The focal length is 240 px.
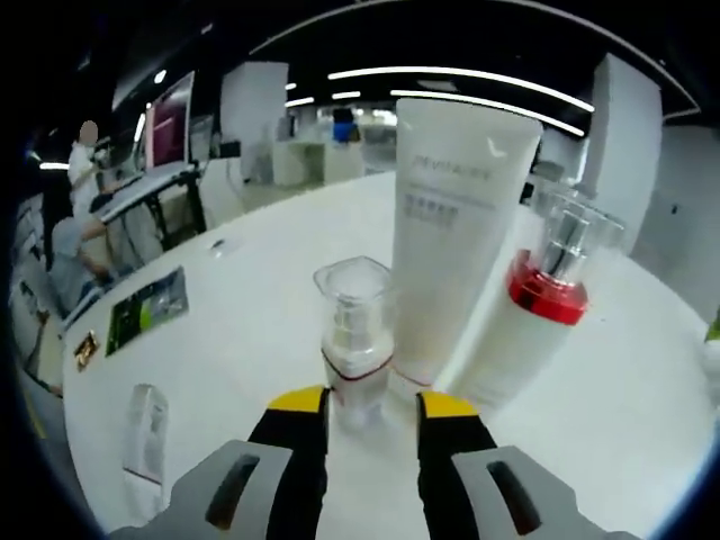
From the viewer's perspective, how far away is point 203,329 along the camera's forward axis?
20.3cm

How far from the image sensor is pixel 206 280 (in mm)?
268

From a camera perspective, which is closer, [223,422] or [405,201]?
[405,201]

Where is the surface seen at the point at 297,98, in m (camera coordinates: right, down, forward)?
(-1.452, -3.428, 3.334)

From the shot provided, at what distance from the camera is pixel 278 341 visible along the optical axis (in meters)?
0.205

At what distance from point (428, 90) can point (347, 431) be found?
492.2 centimetres

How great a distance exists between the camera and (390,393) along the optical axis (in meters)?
0.171

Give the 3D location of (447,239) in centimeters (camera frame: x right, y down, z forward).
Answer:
(2.9, -1.7, 9.1)

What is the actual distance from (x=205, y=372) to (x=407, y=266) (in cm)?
19.8

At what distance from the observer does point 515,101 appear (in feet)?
9.575

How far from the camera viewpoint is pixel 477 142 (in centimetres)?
6.9

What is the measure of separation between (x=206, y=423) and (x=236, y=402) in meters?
0.035

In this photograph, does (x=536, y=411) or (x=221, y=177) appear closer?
(x=536, y=411)

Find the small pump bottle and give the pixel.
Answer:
(356, 338)

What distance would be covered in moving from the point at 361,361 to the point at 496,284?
276 millimetres

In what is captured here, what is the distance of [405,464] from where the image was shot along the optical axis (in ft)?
0.409

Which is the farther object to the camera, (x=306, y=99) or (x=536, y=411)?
(x=306, y=99)

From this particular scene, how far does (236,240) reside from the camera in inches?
14.31
